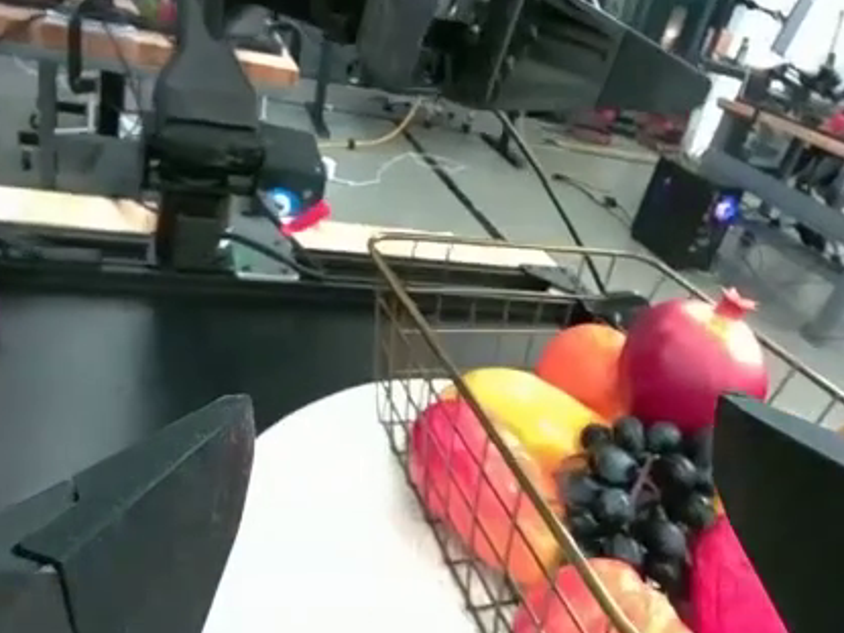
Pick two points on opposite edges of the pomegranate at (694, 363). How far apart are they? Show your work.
True span ~ 7.3 cm
Edges: (624, 377), (761, 350)
Span in the image = sqrt((761 - 624)**2 + (377 - 350)**2) = 140 px
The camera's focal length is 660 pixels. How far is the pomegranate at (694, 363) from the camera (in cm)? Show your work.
Depth = focal length * true span / span in the image = 660 * 7.3 / 140 = 34.4 cm
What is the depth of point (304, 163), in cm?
197.6
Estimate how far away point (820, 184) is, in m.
3.201
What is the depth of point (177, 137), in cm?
44.9
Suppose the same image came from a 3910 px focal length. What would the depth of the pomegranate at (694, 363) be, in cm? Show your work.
Depth = focal length * true span / span in the image = 3910 * 7.3 / 140 = 203.9 cm
